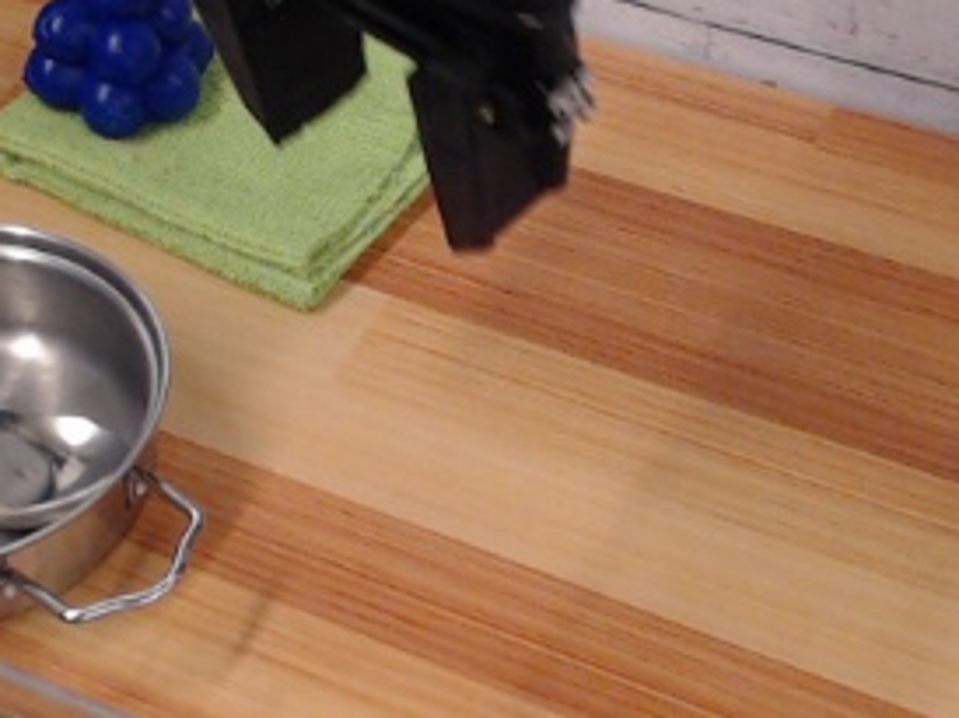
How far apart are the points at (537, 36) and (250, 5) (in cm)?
7.7
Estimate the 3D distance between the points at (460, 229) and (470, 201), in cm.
1.3
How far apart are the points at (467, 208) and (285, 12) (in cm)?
6.1
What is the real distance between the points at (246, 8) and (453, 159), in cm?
5.9
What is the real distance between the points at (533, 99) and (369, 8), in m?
0.040
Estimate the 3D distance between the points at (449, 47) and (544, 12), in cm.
2.5
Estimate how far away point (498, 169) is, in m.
0.386
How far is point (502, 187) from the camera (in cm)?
38.9
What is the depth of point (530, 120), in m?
0.361
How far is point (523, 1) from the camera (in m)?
0.341
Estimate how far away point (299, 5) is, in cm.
41.2
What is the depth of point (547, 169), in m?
0.397
